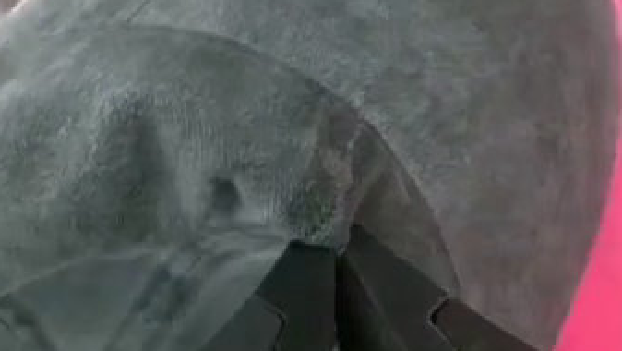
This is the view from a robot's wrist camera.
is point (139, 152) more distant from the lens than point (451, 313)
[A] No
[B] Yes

[B] Yes

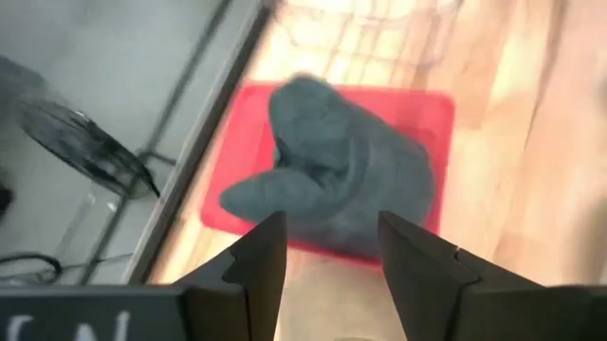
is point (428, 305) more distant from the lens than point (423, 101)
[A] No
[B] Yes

[A] No

